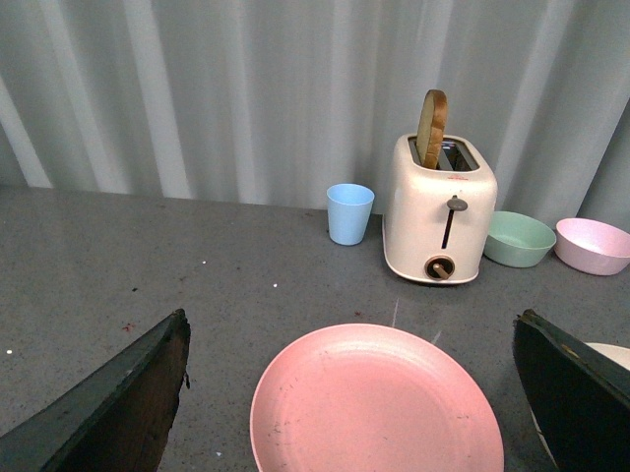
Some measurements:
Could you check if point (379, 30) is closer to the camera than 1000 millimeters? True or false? True.
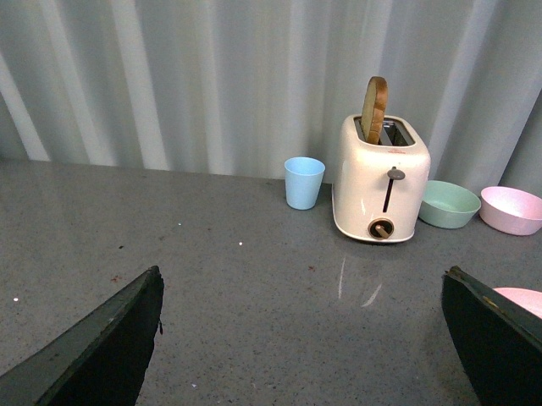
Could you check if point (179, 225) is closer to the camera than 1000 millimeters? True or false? True.
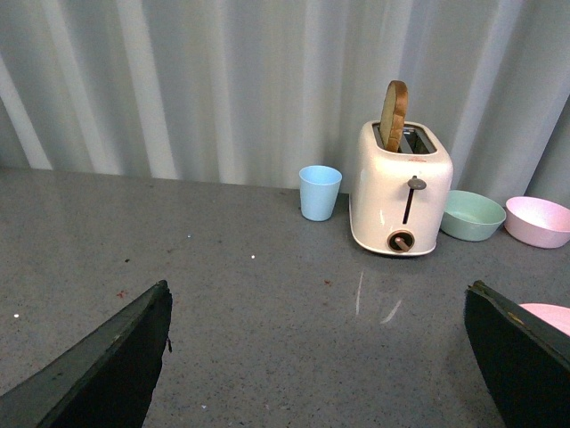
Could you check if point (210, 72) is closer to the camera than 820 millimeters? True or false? True.
